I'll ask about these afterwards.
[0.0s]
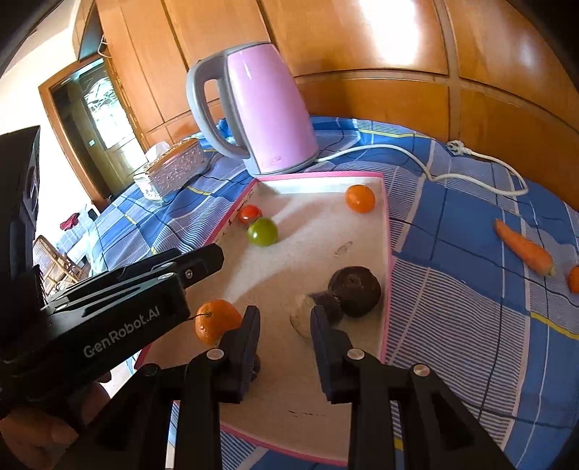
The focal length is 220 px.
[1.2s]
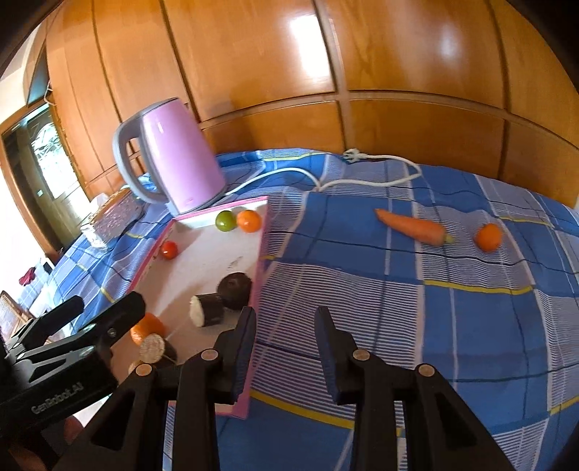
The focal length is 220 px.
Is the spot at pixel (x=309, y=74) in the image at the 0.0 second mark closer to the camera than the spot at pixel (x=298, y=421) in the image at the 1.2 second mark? No.
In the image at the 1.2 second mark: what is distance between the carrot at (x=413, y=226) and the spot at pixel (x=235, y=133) 476 mm.
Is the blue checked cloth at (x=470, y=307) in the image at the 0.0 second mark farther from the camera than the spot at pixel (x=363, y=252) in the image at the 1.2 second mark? No.
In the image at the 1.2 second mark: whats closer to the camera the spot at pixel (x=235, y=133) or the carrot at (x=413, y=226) The carrot at (x=413, y=226).
